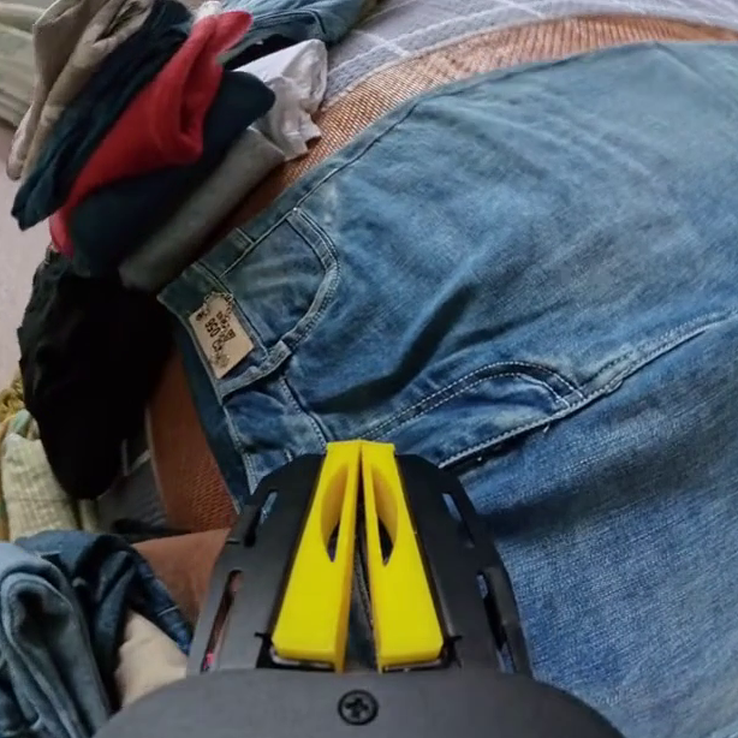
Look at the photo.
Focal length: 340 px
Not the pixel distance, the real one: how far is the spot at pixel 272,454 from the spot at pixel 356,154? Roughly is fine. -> Roughly 26 cm in a straight line.
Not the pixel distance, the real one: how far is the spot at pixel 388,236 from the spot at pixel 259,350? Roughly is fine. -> Roughly 13 cm in a straight line.
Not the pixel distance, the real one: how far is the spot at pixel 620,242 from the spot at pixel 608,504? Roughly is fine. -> Roughly 15 cm in a straight line.
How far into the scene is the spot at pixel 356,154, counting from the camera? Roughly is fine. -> It's 28 cm away.
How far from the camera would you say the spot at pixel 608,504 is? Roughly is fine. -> It's roughly 13 cm from the lens.
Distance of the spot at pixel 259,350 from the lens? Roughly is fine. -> It's roughly 26 cm from the lens.
